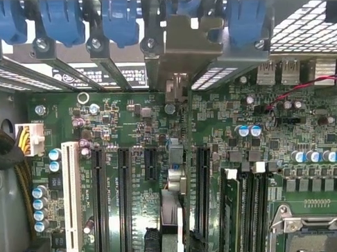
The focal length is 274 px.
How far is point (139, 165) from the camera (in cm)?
21.7
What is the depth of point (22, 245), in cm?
21.4
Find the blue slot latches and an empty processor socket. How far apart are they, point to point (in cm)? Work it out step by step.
Blue slot latches: at (64, 16), depth ≈ 8.6 cm
Empty processor socket: at (309, 251), depth ≈ 22.6 cm
Difference across the image ≈ 20.0 cm
Depth difference = 22.6 - 8.6 = 14.0 cm
Straight-line distance = √(difference across the image² + depth difference²) = √(20.0² + 14.0²) = 24.4 cm
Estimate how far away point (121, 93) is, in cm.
21.1
